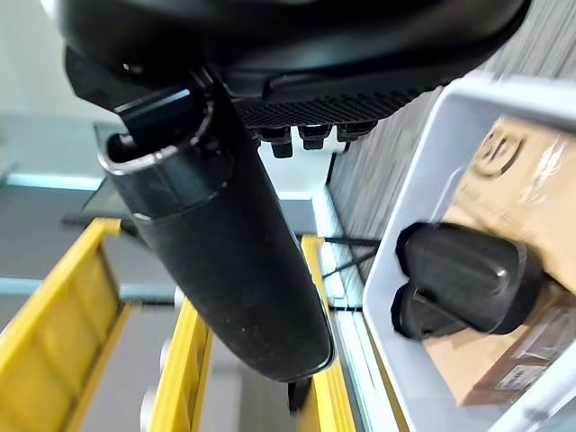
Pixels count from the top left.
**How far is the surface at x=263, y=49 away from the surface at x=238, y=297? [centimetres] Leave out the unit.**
5.5

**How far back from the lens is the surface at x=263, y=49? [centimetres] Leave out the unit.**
5.2

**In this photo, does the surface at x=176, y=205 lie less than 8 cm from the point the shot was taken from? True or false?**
True

